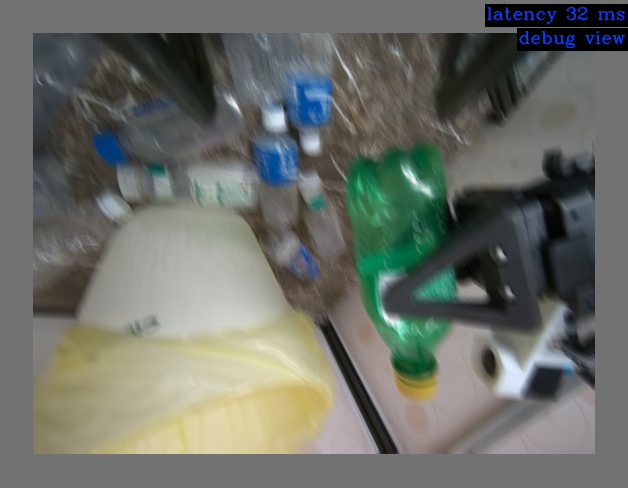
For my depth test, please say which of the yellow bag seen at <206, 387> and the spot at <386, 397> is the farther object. The spot at <386, 397>
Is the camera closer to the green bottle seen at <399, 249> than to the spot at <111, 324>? Yes
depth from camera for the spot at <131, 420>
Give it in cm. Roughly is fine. 14 centimetres
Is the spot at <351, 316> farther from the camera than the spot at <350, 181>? Yes
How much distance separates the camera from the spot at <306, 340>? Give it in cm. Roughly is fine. 23 centimetres
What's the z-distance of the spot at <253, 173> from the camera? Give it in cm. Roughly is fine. 33 centimetres
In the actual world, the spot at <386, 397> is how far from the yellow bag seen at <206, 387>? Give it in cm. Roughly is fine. 61 centimetres
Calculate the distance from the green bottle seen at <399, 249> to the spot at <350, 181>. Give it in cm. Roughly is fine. 5 centimetres
